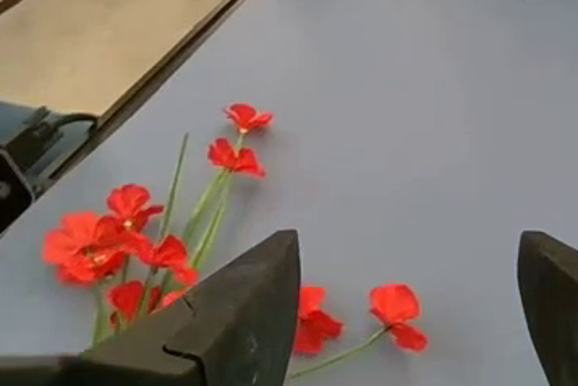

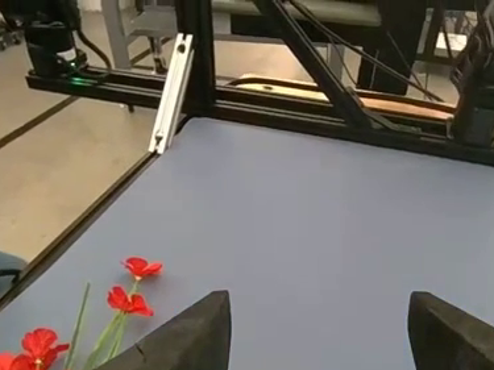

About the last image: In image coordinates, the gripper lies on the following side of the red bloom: right.
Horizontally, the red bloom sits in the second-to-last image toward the right.
